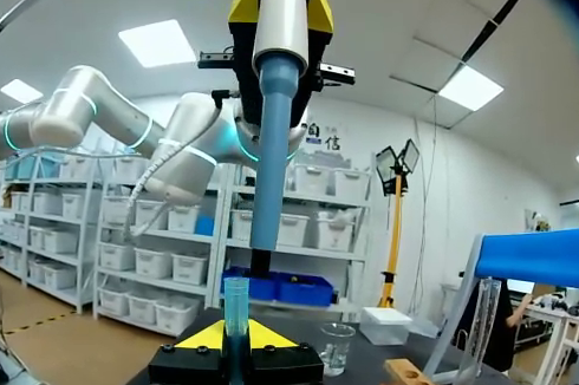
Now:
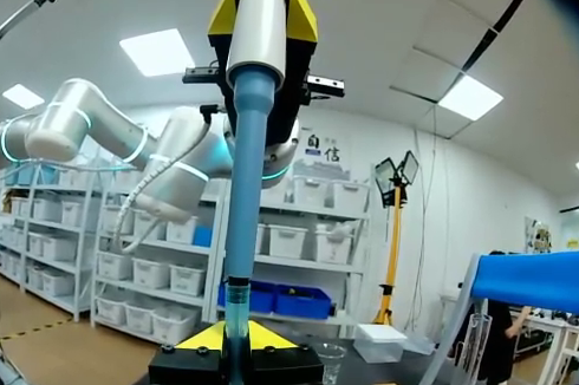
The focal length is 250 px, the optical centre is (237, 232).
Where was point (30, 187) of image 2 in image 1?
[29, 181]
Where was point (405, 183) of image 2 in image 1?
[406, 172]
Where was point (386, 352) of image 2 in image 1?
[392, 334]
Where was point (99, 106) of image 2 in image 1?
[105, 93]
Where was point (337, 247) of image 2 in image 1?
[339, 235]
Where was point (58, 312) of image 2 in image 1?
[61, 305]
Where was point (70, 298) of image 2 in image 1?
[72, 290]
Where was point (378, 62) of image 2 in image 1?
[378, 51]
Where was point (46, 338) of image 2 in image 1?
[49, 331]
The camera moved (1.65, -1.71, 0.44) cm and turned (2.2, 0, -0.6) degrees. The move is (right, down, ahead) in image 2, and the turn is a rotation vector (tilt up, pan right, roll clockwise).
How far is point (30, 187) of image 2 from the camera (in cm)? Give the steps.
In image 1: (29, 181)
Lens distortion: too large to triangulate
Depth by eye ≈ 239.5 cm
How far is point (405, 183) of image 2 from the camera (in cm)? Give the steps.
In image 1: (406, 172)
Lens distortion: too large to triangulate
Depth by eye ≈ 160.0 cm
